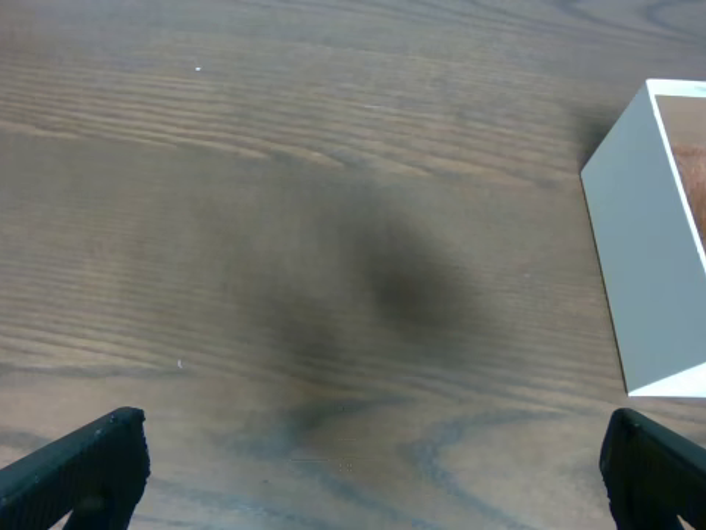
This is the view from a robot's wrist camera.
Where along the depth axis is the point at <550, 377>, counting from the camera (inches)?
Approximately 12.6 inches.
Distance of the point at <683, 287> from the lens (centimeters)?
Approximately 26.3 centimeters.
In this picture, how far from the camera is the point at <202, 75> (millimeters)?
Approximately 437 millimeters.
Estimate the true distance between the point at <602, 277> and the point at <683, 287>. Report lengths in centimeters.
Approximately 9.1 centimeters.
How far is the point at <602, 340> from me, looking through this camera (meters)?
Approximately 0.332 meters.
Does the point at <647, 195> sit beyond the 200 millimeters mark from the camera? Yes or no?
Yes.
